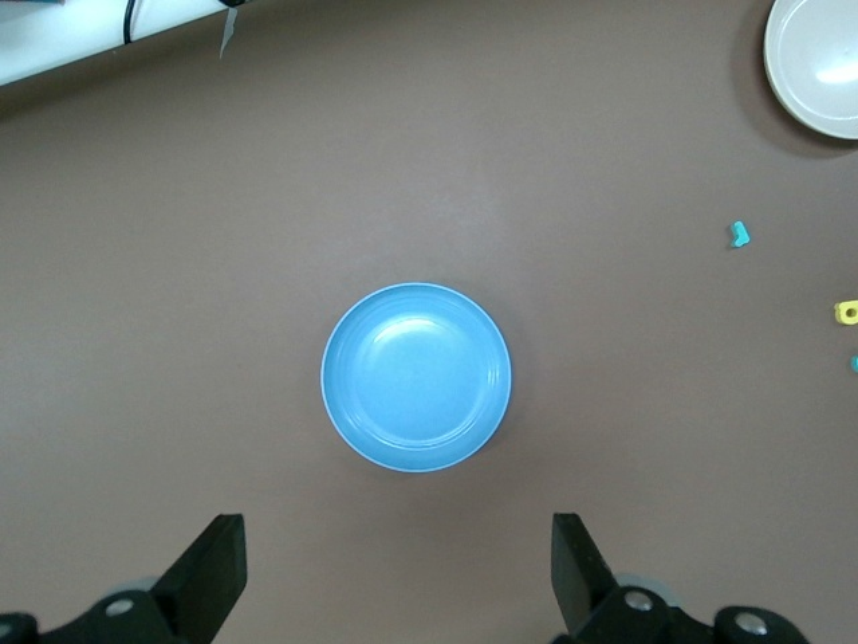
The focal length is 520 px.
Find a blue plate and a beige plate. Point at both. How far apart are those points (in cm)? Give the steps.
Blue plate: pixel (416, 377), depth: about 55.7 cm
Beige plate: pixel (818, 61), depth: about 54.6 cm
Gap across the image: about 54.2 cm
Depth gap = 55.7 - 54.6 = 1.1 cm
Distance = sqrt(gap across the image^2 + depth gap^2) = sqrt(54.2^2 + 1.1^2) = 54.2 cm
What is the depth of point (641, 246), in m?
0.559
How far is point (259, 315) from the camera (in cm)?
56.3
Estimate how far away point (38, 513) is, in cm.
57.0
